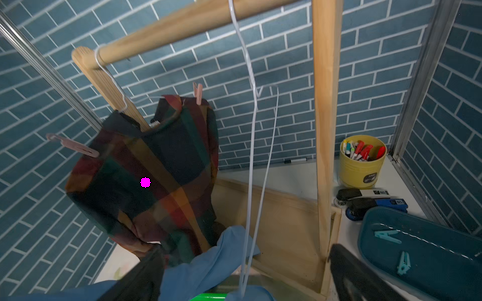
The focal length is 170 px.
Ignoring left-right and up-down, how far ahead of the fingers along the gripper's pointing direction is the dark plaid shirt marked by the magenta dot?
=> Approx. 29.3 centimeters.
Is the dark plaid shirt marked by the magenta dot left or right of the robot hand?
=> Hmm, left.
